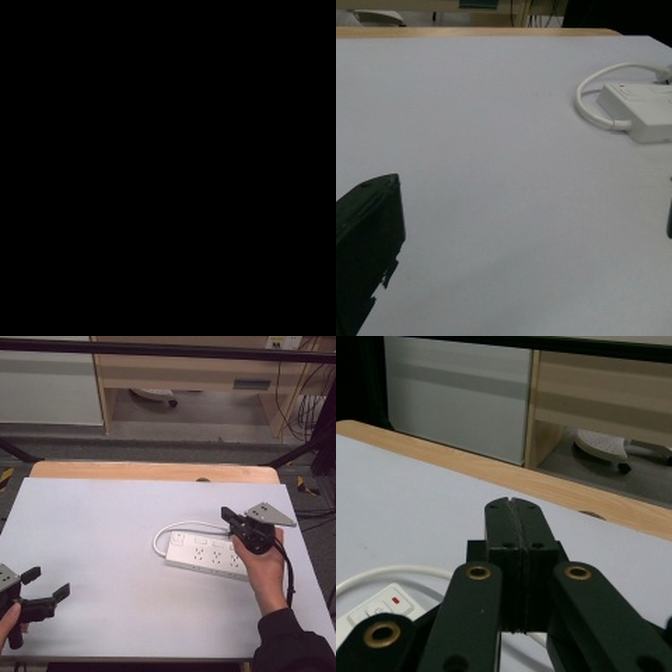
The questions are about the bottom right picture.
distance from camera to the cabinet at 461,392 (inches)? Depth: 60.1 in.
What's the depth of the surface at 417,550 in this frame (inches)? I'd estimate 11.6 in.
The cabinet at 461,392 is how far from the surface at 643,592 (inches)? ~57.1 in
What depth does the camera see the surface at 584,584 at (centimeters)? 6.6 cm, roughly.
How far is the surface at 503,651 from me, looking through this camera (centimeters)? 21.8 cm from the camera.
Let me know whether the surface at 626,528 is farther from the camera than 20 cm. Yes
